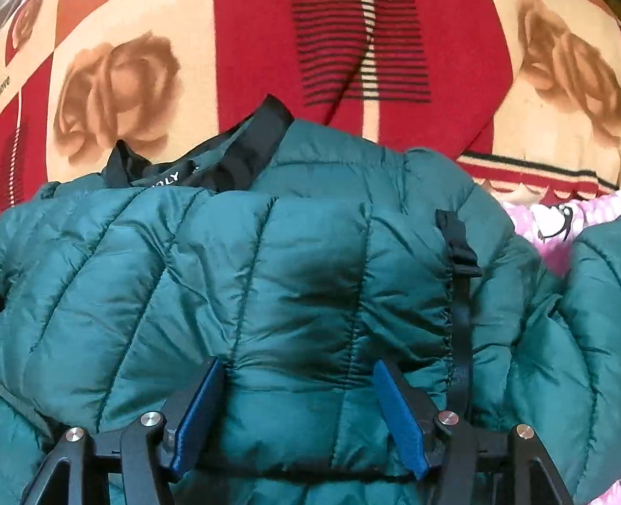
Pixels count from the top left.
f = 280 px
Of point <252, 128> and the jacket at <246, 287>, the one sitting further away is point <252, 128>.
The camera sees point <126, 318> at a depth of 96 mm.
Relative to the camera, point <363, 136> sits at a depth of 202 mm.
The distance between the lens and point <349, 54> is 183 mm.
